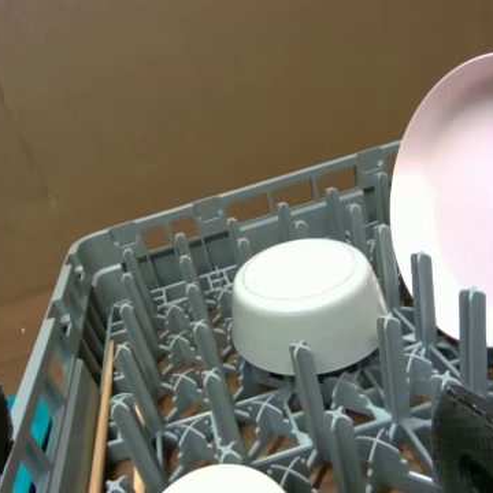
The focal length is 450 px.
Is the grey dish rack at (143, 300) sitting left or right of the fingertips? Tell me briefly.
Looks like left.
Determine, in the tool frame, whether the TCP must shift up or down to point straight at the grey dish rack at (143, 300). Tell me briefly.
Shift down.
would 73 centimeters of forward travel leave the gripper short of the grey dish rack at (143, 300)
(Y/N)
N
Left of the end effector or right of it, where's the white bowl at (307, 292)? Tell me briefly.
Right for the white bowl at (307, 292).
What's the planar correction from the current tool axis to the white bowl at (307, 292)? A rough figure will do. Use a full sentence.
It's 6 centimeters to the right and 7 centimeters down in the gripper's frame.
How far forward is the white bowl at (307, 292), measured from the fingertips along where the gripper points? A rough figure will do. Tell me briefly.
Estimated 18 centimeters.
